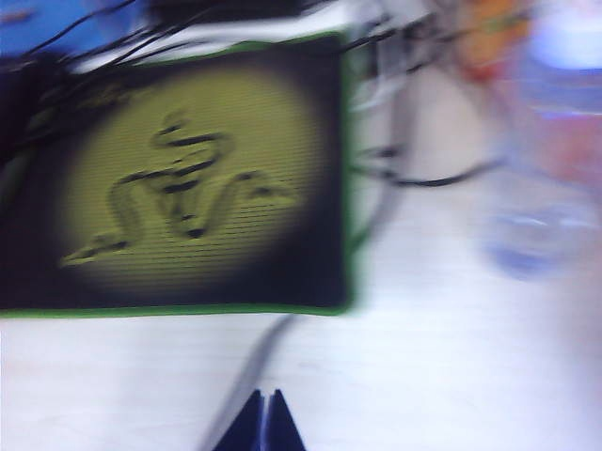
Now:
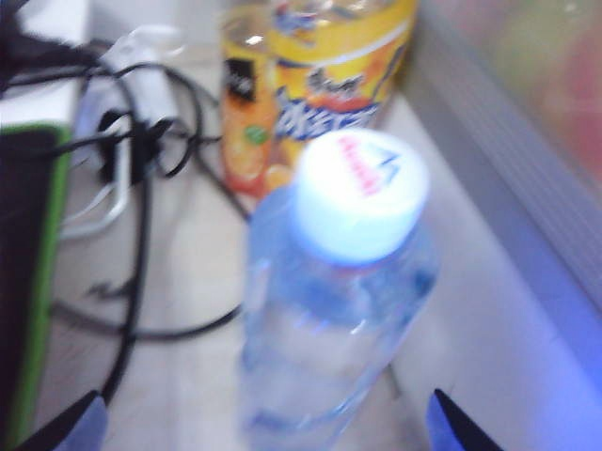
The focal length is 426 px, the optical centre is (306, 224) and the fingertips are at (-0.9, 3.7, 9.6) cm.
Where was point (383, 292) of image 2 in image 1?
out of view
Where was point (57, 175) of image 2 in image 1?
[345, 65]
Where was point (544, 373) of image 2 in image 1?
out of view
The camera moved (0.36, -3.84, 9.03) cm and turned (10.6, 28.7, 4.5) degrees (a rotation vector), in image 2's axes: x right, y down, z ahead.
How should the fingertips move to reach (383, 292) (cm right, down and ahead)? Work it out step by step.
Match in image 1: out of view, so can't triangulate
Depth: about 11.5 cm
Right of the camera = (x - centre x) * depth / focal length = (383 - 306) * 11.5 / 426 = 2.1 cm
Down from the camera = (y - centre y) * depth / focal length = (292 - 224) * 11.5 / 426 = 1.8 cm
Offset = (right, down, depth) - fingertips = (2.1, 1.8, 11.5) - (-0.9, 3.7, 9.6) = (3.0, -1.9, 1.9) cm
If I closed now, would that point be between the fingertips? no
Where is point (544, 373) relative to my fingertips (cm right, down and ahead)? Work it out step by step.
Match in image 1: out of view, so can't triangulate
Depth: about 14.9 cm
Right of the camera = (x - centre x) * depth / focal length = (544 - 306) * 14.9 / 426 = 8.3 cm
Down from the camera = (y - centre y) * depth / focal length = (373 - 224) * 14.9 / 426 = 5.2 cm
Offset = (right, down, depth) - fingertips = (8.3, 5.2, 14.9) - (-0.9, 3.7, 9.6) = (9.2, 1.5, 5.3) cm
If I closed now, would that point be between the fingertips? no
